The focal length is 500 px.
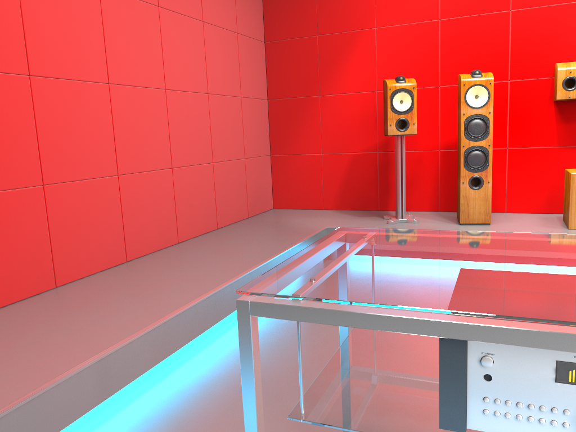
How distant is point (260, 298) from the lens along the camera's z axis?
799 mm

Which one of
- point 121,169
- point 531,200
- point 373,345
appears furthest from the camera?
point 531,200

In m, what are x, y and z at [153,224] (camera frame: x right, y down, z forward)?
(-0.83, 0.05, 3.09)

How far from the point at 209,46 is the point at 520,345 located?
3.40 meters

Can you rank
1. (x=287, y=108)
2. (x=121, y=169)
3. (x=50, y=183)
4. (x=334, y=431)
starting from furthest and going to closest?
(x=287, y=108), (x=121, y=169), (x=50, y=183), (x=334, y=431)

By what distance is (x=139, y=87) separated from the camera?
9.65 ft

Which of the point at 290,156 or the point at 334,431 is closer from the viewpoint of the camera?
the point at 334,431

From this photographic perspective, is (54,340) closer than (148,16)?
Yes

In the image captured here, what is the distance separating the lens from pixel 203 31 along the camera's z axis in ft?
11.6

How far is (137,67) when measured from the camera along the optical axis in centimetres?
292

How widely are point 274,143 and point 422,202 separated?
1425mm

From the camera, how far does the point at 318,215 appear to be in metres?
4.18

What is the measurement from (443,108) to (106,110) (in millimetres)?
2547

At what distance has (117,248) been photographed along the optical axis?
2800 millimetres

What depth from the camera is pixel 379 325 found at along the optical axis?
0.71 metres

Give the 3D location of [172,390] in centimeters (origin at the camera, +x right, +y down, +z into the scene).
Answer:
(-44, 66, 188)

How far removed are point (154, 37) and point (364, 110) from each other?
186cm

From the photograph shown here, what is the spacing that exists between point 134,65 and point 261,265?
1380 mm

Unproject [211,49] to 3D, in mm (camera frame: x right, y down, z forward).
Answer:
(-560, -1217, 3640)

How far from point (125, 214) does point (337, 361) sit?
7.04 ft

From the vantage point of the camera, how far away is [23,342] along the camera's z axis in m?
1.76

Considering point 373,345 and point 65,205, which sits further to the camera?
point 65,205

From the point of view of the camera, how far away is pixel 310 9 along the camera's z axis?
4226 millimetres
